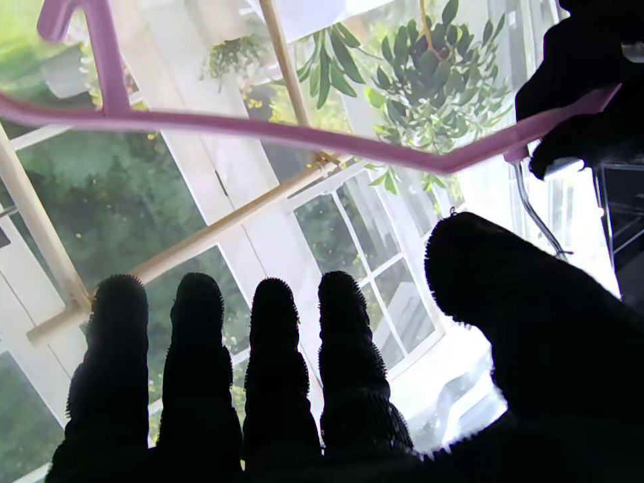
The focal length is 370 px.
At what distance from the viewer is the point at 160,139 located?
492mm

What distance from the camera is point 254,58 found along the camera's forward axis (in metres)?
0.55

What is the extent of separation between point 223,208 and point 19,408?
393mm

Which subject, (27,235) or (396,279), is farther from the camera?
(396,279)

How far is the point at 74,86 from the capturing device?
43.8cm

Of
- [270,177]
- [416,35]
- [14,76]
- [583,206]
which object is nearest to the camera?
[14,76]

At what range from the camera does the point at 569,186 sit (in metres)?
0.93

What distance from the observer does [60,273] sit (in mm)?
268

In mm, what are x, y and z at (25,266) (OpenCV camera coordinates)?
(-389, 33, 446)

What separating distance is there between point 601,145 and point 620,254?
403.0 cm

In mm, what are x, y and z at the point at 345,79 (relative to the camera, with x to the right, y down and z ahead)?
(39, -280, 641)

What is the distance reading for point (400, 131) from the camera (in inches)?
27.99

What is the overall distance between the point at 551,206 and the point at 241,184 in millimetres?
766

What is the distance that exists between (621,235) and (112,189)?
4.23 m

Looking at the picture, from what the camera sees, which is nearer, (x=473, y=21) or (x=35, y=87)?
(x=35, y=87)

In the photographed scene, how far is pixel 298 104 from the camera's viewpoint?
0.42 metres

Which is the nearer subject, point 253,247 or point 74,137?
point 74,137

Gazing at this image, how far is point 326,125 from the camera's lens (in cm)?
62.9

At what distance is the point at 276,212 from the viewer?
1.924ft

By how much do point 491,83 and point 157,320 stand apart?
0.76 metres

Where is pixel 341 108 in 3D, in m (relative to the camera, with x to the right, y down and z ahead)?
(0.031, -0.231, 0.642)

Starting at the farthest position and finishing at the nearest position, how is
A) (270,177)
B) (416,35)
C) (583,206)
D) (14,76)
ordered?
(583,206) > (416,35) > (270,177) > (14,76)

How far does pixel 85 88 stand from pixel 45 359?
14.51 inches
